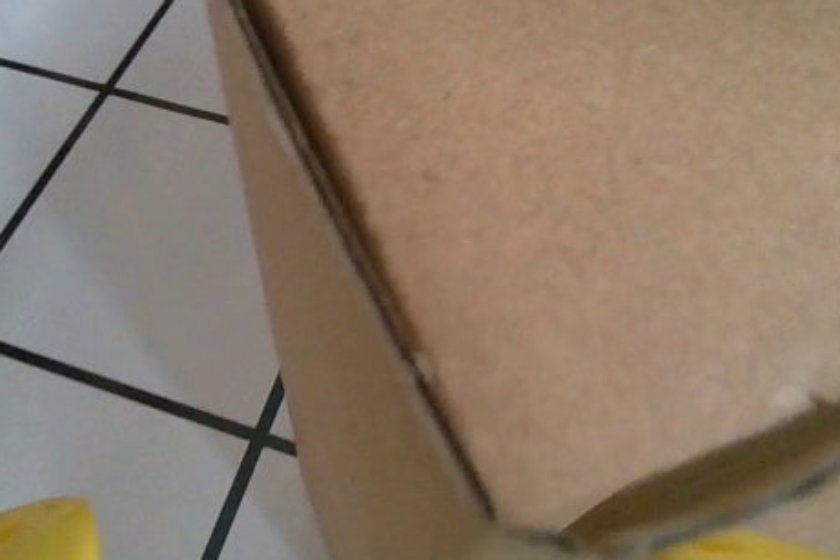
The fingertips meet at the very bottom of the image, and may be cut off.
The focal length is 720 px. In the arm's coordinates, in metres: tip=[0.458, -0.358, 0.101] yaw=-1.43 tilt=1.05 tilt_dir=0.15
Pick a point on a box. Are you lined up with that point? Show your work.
Box: at (580, 134)
Going straight down, the gripper lands at: (350, 538)
Gap right in the image ≈ 0.017 m
Gap up in the image ≈ 0.012 m
Image right, in the arm's axes = (cos(yaw), sin(yaw)) = (cos(-1.43), sin(-1.43)) = (0.140, -0.990)
Image up, in the arm's axes = (-sin(yaw), cos(yaw)) = (0.990, 0.140)
Move = gap right · image right + gap up · image up = 0.017 · (0.140, -0.990) + 0.012 · (0.990, 0.140) = (0.014, -0.015) m
Goal = tip + move = (0.458, -0.358) + (0.014, -0.015) = (0.472, -0.373) m
Distance to move = √(0.014² + (-0.015)²) = 0.021 m
Lined up (within 0.02 m)? 0.021 ≥ 0.02, so no
